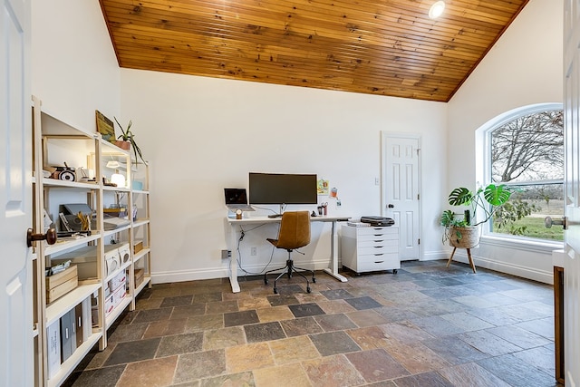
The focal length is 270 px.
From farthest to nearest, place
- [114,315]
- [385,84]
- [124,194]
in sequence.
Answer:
[385,84], [124,194], [114,315]

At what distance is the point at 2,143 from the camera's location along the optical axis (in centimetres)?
70

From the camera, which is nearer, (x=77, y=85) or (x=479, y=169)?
(x=77, y=85)

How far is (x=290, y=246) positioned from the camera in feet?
10.1

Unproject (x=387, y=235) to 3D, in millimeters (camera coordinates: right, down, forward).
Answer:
(1328, 568, 3676)

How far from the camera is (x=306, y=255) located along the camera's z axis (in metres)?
3.84

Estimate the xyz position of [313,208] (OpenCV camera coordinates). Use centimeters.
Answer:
(33, 21, 385)

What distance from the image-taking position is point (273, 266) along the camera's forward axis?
369cm

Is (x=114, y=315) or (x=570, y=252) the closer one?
(x=570, y=252)

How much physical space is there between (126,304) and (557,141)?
508 cm

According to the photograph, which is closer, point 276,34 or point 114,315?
point 114,315

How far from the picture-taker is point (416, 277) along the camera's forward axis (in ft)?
11.4

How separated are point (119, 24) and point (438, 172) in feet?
15.7

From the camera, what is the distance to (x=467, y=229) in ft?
12.1

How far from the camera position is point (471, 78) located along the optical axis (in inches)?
163

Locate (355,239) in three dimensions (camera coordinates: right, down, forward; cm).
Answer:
(88, 62, 360)

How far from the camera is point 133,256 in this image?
2.56 m

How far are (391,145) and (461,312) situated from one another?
8.31 ft

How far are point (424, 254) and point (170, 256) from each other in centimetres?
380

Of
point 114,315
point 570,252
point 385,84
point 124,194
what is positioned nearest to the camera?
point 570,252

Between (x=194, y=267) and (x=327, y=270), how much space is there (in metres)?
1.78

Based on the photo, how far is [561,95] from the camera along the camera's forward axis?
303 centimetres

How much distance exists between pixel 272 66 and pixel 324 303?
114 inches
